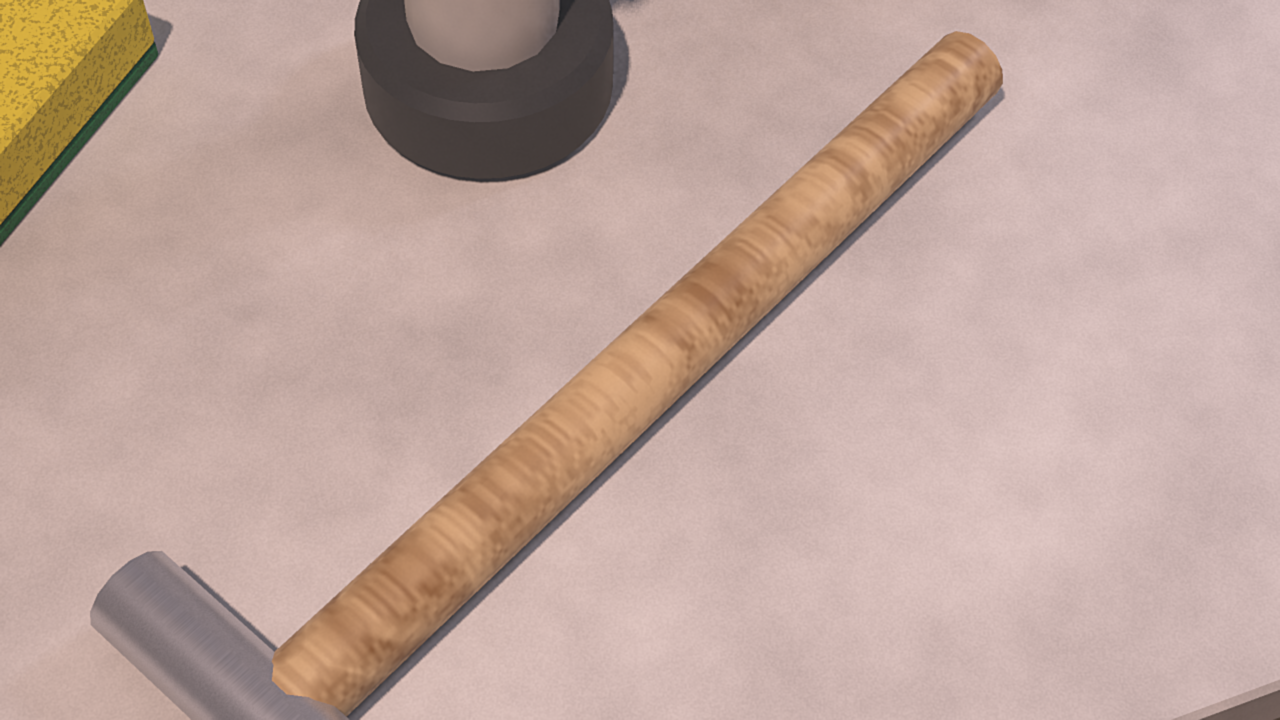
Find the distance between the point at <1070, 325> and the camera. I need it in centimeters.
58.1 cm, roughly.

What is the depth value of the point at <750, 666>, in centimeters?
Around 51.8 cm.

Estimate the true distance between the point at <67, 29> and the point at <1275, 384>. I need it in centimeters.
Straight line: 38.2 cm.

